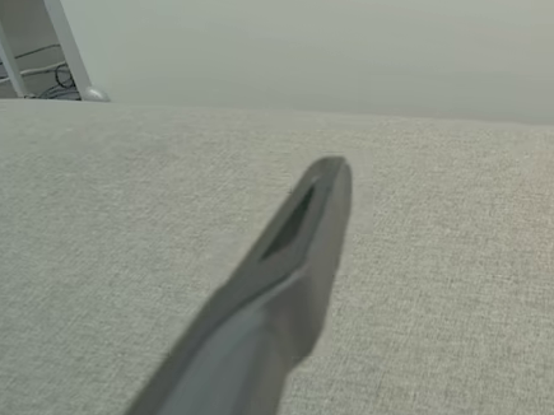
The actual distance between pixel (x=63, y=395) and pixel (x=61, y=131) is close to two hundred ninety-four millimetres.
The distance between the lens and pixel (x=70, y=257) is three hundred ninety-two millimetres.
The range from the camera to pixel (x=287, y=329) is eighty-nine millimetres.
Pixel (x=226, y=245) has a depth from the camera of three hundred seventy millimetres.
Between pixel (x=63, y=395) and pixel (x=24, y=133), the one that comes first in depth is pixel (x=63, y=395).
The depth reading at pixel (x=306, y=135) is four hundred seventy-four millimetres.
